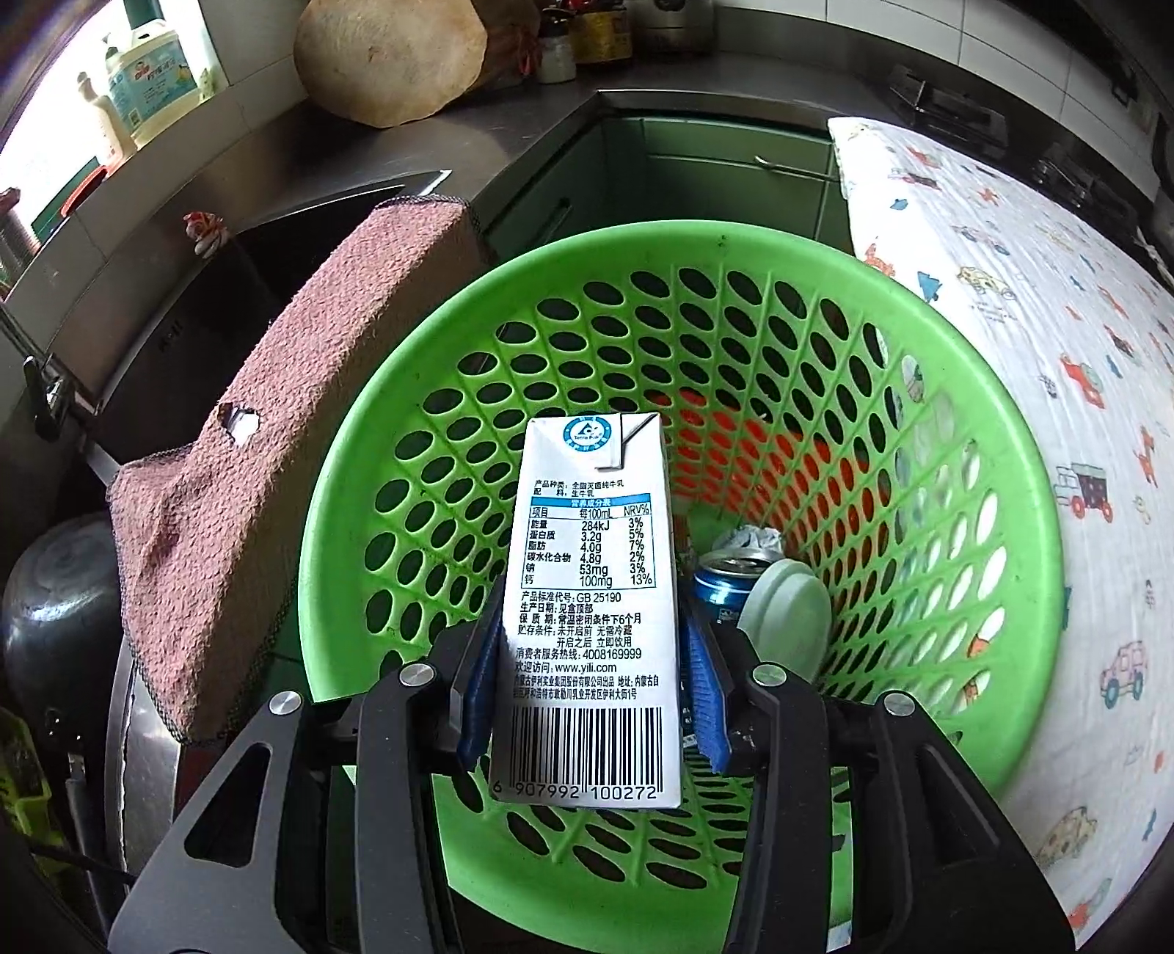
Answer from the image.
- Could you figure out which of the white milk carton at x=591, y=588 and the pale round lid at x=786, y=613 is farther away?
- the pale round lid
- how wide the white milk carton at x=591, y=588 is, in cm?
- 4.0 centimeters
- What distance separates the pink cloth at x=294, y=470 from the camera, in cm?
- 18.9 centimeters
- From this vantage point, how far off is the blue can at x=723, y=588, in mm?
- 232 millimeters
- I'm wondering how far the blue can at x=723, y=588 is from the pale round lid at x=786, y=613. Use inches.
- 1.5 inches
